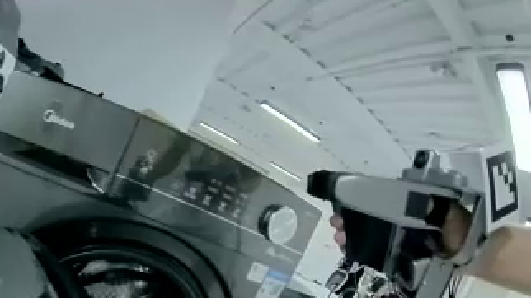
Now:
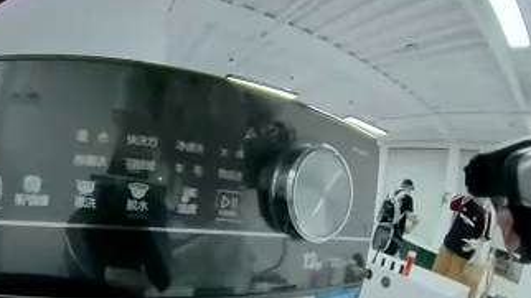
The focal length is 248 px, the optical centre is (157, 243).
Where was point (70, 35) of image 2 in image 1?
[147, 27]
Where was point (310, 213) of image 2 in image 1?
[276, 232]
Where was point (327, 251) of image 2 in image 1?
[279, 250]
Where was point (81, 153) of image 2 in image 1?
[210, 185]
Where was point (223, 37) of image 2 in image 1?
[273, 66]
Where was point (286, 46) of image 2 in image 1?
[324, 95]
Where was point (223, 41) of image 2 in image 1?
[271, 71]
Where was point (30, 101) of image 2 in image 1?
[200, 160]
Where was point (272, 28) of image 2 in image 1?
[319, 77]
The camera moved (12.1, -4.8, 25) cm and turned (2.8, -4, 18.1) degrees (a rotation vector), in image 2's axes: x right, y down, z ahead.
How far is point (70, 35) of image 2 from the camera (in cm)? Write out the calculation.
In image 1: (147, 27)
Lens distortion: too large to triangulate
Estimated depth: about 122.6 cm
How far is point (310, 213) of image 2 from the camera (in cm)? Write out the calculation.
In image 1: (276, 232)
Lens distortion: too large to triangulate
Estimated depth: about 14.5 cm
